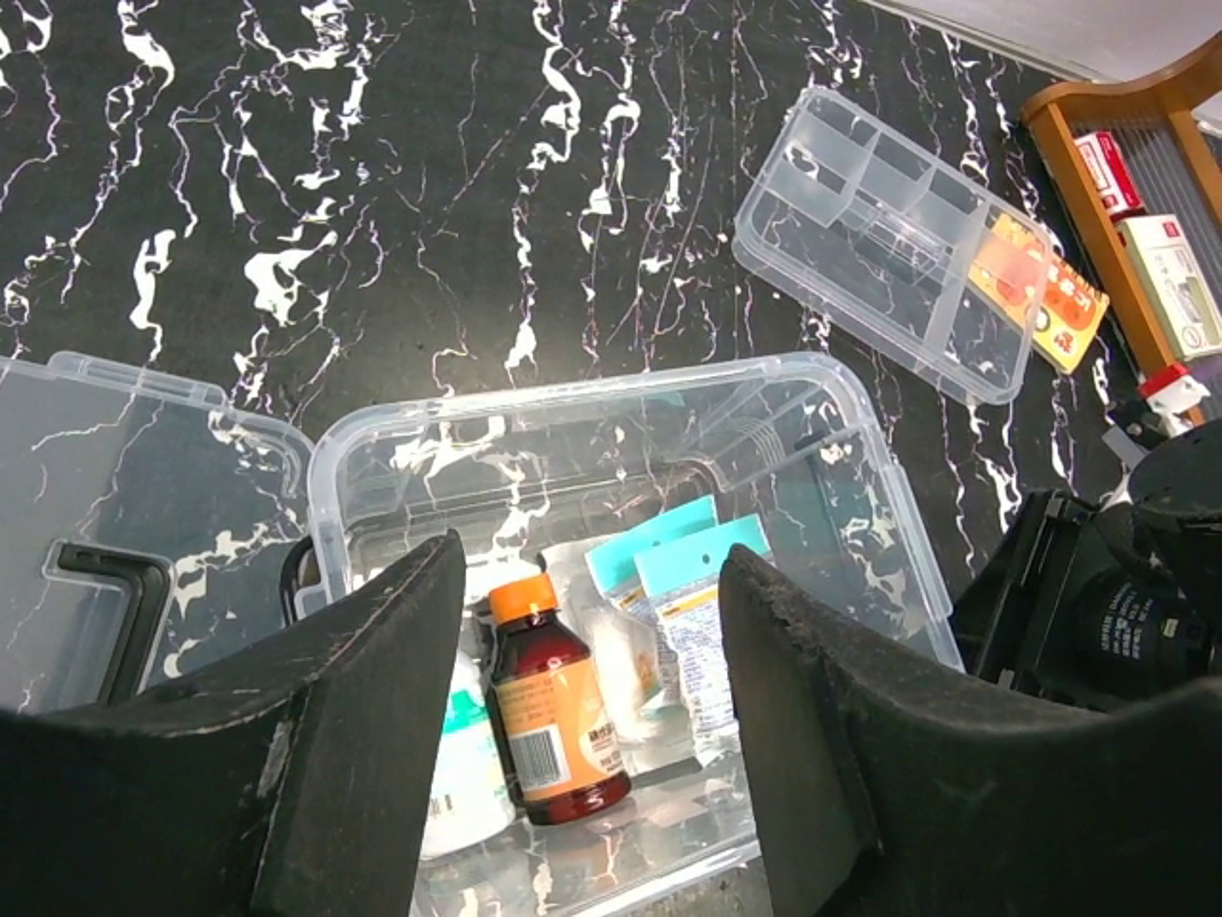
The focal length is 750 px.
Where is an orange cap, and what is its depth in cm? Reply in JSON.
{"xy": [527, 597], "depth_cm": 31.9}
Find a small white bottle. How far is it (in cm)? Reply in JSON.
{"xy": [468, 797], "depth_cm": 28.0}
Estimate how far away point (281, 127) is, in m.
0.386
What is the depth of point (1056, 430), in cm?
50.6
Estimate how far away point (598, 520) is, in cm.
37.9
